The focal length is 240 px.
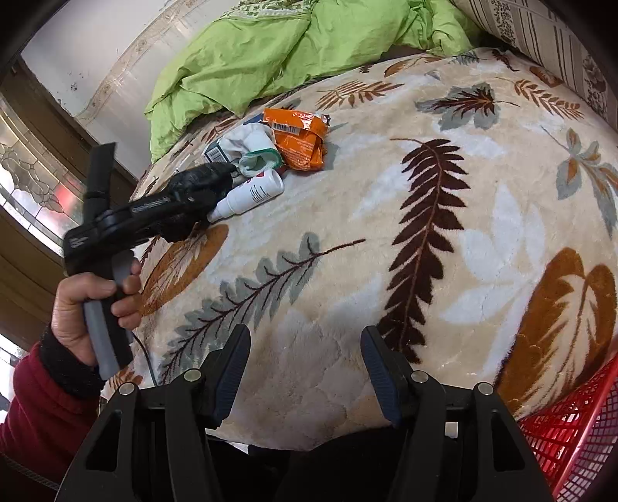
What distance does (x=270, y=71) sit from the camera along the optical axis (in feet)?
1.41

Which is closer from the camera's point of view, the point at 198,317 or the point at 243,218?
the point at 198,317

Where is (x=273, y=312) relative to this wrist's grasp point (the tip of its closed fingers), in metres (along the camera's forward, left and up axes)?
(0.039, 0.024, 0.003)

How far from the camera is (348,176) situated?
211 mm

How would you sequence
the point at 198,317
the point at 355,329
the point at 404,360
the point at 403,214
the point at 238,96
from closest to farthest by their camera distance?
the point at 404,360, the point at 355,329, the point at 403,214, the point at 198,317, the point at 238,96

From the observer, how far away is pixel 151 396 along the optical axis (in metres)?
0.06

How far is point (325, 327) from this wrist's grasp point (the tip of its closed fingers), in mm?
21

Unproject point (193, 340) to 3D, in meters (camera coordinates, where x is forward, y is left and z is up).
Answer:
(0.190, 0.100, -0.066)

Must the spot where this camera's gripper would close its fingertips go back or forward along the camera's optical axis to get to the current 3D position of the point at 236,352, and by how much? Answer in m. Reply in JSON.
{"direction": "back", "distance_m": 0.034}

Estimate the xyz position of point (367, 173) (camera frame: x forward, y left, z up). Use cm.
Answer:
(20.0, -5.8, 8.5)

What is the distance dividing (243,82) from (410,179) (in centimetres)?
52.6

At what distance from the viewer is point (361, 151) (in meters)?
0.22

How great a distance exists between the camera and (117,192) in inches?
34.55

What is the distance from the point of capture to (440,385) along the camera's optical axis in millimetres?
68

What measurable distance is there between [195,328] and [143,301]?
0.13 m

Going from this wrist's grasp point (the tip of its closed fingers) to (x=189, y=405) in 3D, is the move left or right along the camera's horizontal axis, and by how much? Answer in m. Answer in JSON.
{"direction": "left", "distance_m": 0.037}

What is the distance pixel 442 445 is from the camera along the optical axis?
4.2cm

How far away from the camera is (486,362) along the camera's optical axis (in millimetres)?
95

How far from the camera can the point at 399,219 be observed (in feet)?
0.52

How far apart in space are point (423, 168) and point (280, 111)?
15.4 cm

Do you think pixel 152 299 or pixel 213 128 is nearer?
pixel 152 299

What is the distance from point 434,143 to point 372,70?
351 millimetres

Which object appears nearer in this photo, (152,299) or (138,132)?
(152,299)

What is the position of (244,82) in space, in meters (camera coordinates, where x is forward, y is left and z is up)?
(0.443, 0.150, 0.455)

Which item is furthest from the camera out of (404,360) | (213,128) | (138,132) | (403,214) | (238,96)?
(138,132)

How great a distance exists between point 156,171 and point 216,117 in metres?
0.27

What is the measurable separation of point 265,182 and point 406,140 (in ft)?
0.50
